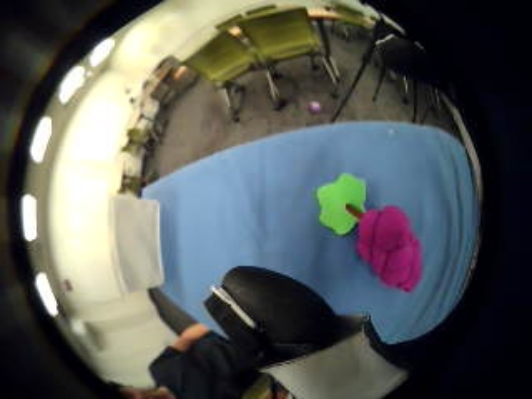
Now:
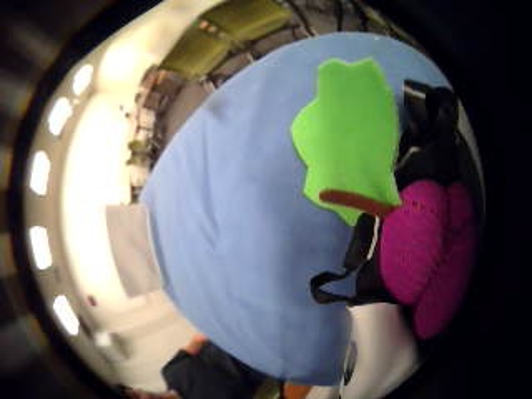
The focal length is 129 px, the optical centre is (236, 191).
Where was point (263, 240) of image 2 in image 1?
[295, 243]
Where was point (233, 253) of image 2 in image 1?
[270, 252]
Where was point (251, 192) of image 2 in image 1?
[292, 215]
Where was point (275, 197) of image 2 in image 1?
[306, 220]
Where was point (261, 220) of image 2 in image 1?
[296, 232]
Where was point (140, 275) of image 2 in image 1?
[142, 269]
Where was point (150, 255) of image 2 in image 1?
[155, 250]
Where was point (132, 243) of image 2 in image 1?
[139, 237]
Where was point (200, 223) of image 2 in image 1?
[241, 230]
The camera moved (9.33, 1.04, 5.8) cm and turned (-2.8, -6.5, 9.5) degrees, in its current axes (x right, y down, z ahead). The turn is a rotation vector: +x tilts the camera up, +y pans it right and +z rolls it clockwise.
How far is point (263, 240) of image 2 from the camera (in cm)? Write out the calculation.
Same point in image 1: (295, 243)
Lens distortion: too large to triangulate
Depth ≈ 10.6 cm
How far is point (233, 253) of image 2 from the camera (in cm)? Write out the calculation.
Same point in image 1: (270, 252)
Lens distortion: too large to triangulate
Depth ≈ 12.8 cm
